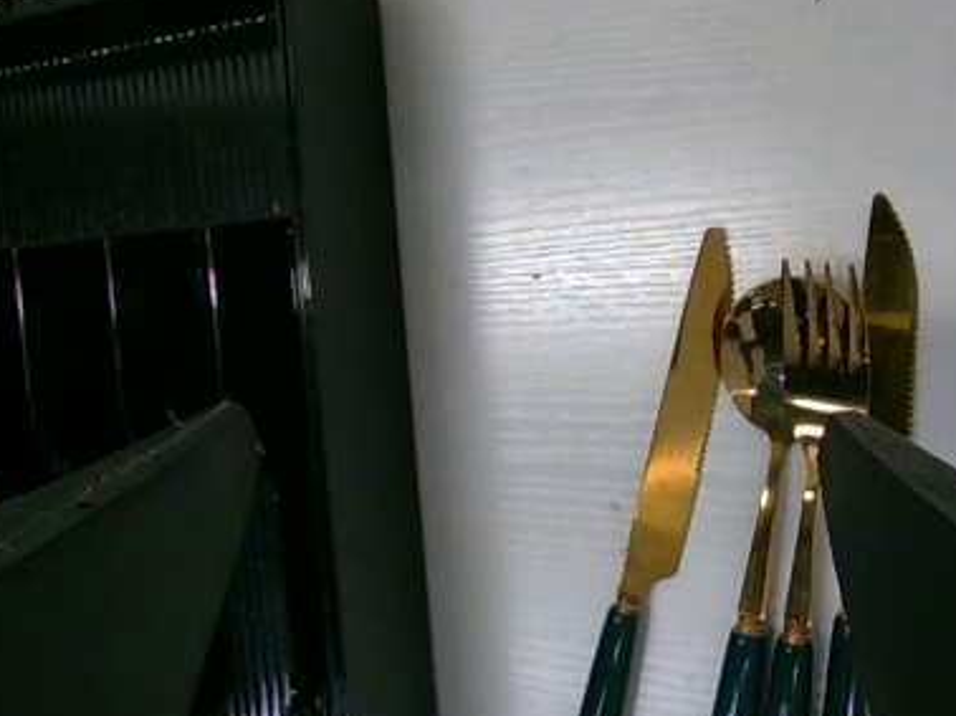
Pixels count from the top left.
Q: tcp to the black tray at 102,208 along the approach axis, how far
I need it in centimeters. Number only.
A: 17.6
Q: How far should I advance the hand so its fingertips are level with the knife at 668,484, in centimeters? Number only.
A: 6.7
Q: Is it a move to the right to line the TCP up with the black tray?
A: no
Q: Where does the knife at 668,484 sit, left or right, with respect to the gripper?
A: right
